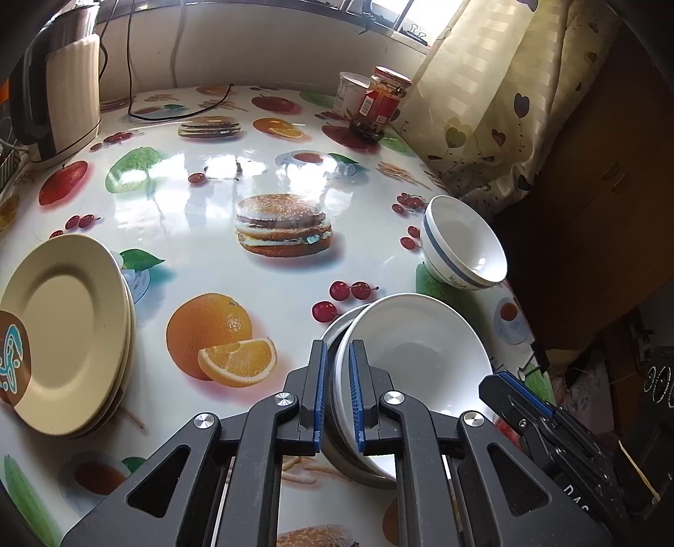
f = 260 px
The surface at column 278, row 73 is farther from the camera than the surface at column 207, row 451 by 37.6 centimeters.
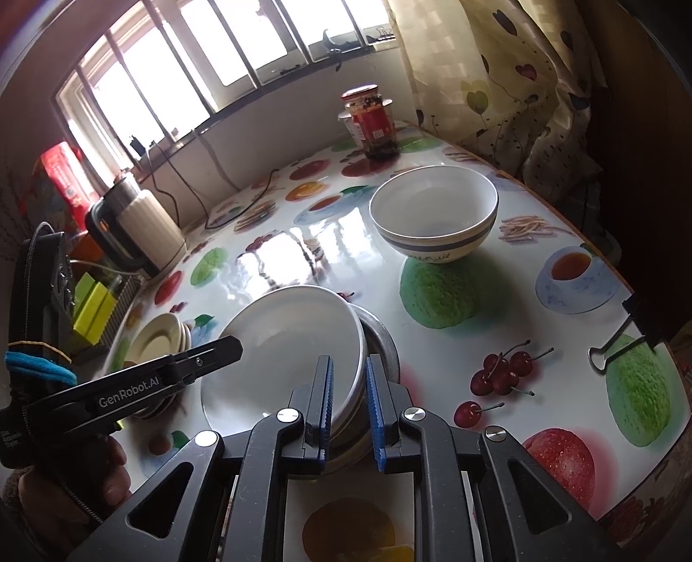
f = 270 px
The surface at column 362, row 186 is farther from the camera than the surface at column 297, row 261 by 6.6 centimeters.
